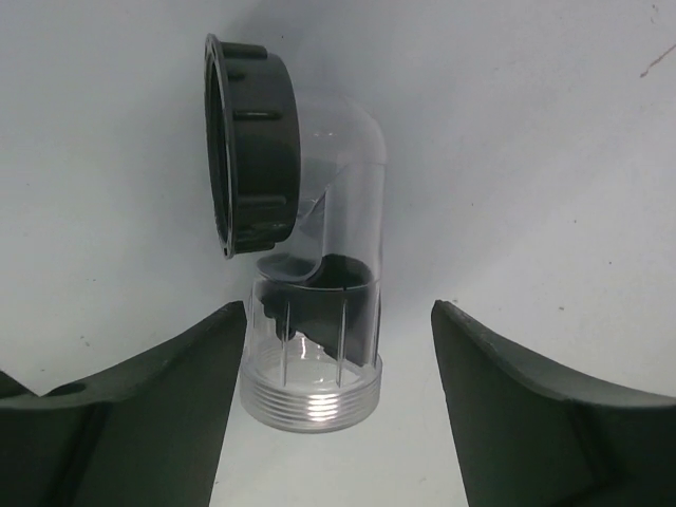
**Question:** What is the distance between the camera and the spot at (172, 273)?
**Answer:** 16.9 centimeters

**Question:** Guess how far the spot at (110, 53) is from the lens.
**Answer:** 14.2 centimeters

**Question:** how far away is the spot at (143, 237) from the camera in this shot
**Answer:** 16.3 centimeters

